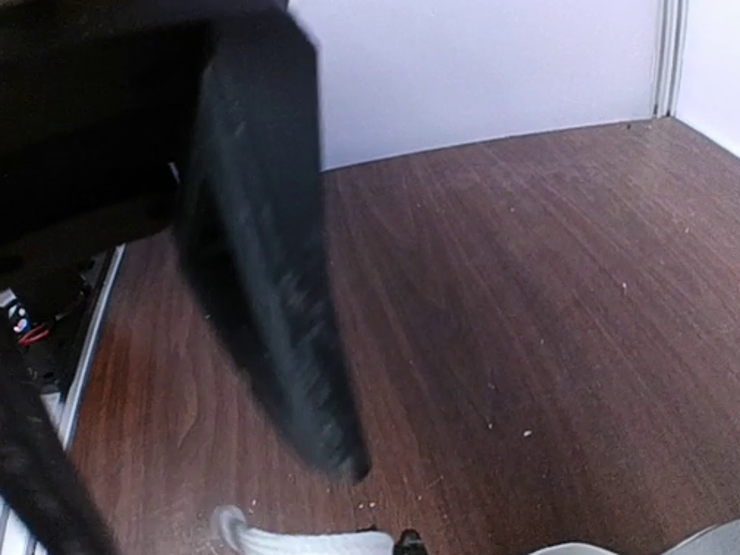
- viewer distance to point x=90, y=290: 405 millimetres
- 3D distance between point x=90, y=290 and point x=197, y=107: 392 millimetres
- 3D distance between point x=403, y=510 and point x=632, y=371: 165 millimetres
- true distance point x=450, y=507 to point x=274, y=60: 225 millimetres
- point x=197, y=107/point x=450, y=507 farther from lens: point x=450, y=507
